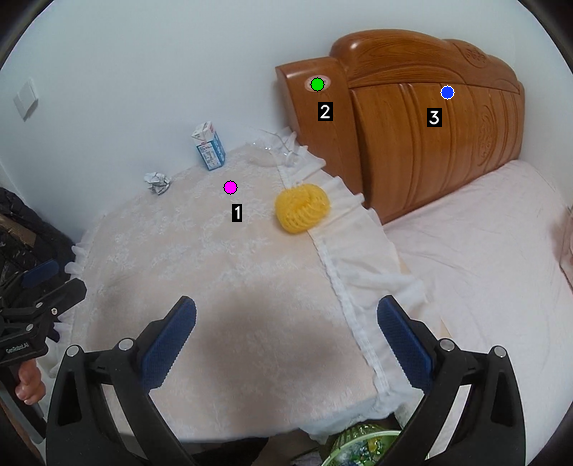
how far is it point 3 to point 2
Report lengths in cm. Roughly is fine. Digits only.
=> 44
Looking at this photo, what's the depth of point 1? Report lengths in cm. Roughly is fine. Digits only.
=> 44
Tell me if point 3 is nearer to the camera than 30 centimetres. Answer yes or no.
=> no
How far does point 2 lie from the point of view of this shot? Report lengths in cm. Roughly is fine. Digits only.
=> 38
